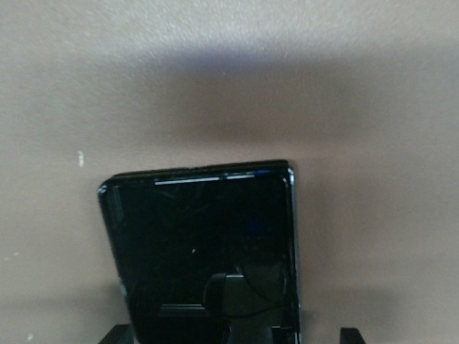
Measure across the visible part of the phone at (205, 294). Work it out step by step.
Physical span ≈ 6.9 cm
Endpoints: (125, 298), (299, 291)
Apparent span = sqrt((299 - 125)^2 + (298 - 291)^2) = 174 px
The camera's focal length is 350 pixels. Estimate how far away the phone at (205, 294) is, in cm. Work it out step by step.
Distance = focal length * physical span / apparent span = 350 * 6.9 / 174 = 13.9 cm
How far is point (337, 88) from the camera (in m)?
0.120
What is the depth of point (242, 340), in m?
0.145
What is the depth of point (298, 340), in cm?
14.6
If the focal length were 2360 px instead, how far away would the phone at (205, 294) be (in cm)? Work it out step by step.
Distance = focal length * physical span / apparent span = 2360 * 6.9 / 174 = 93.6 cm
